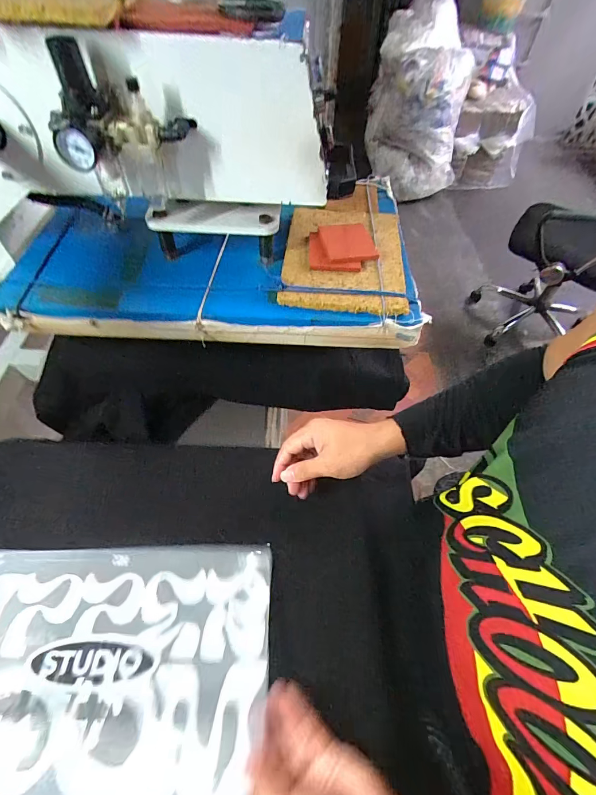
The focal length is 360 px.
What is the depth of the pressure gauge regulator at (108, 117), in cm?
37.0
